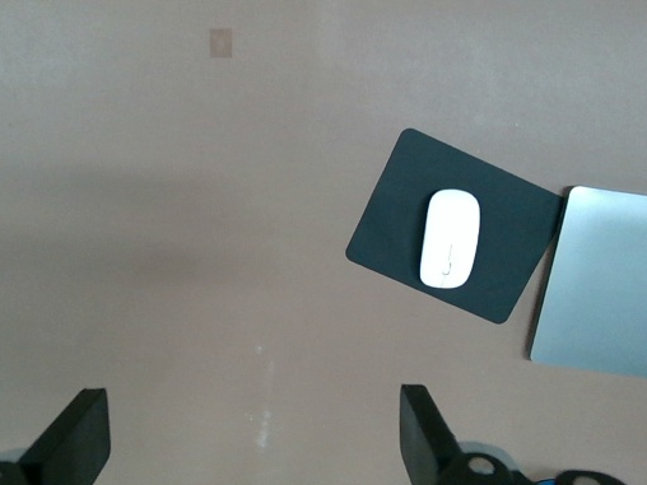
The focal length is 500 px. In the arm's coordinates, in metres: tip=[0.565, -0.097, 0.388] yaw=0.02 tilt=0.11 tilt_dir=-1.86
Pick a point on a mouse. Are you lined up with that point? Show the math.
Mouse: at (452, 219)
Spot straight below the gripper: (290, 196)
Offset right in the image ≈ 0.176 m
Offset up in the image ≈ -0.025 m
Image right, in the arm's axes = (cos(yaw), sin(yaw)) = (cos(0.02), sin(0.02)) = (1.000, 0.020)
Image up, in the arm's axes = (-sin(yaw), cos(yaw)) = (-0.020, 1.000)
Move = offset right × image right + offset up × image up = 0.176 × (1.000, 0.020) + (-0.025) × (-0.020, 1.000) = (0.176, -0.021) m
Goal = tip + move = (0.565, -0.097) + (0.176, -0.021) = (0.741, -0.118) m
Distance to move = √(0.176² + (-0.021)²) = 0.177 m
Lined up (within 0.02 m)? 0.177 ≥ 0.02, so no
